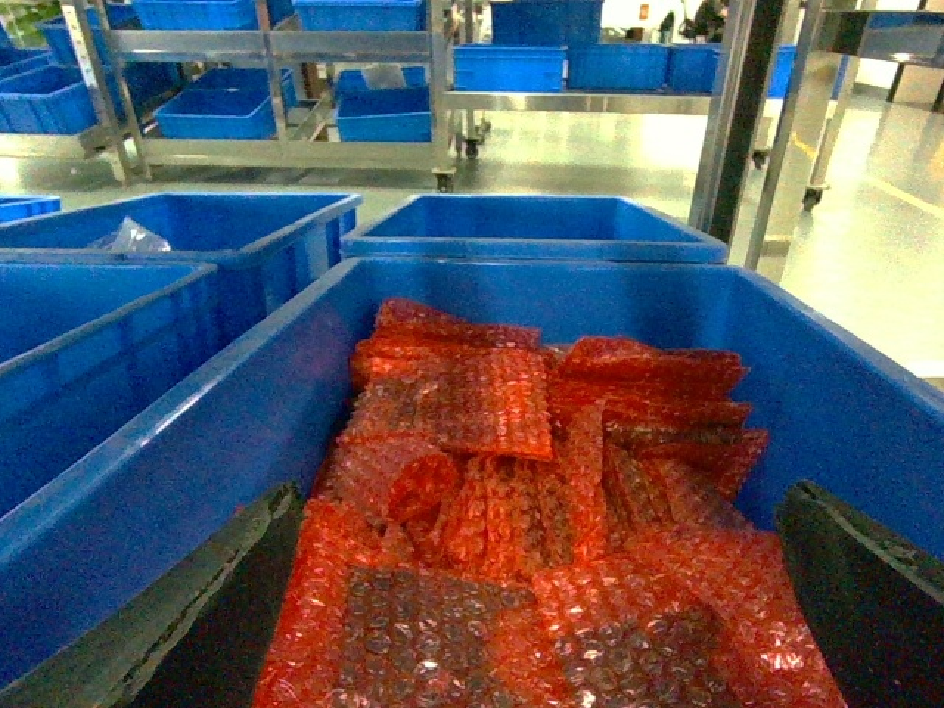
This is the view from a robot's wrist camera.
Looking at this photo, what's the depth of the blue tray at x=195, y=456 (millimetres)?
253

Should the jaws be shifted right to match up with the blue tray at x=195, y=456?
no

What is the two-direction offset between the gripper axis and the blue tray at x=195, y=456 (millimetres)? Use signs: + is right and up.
-134, -90

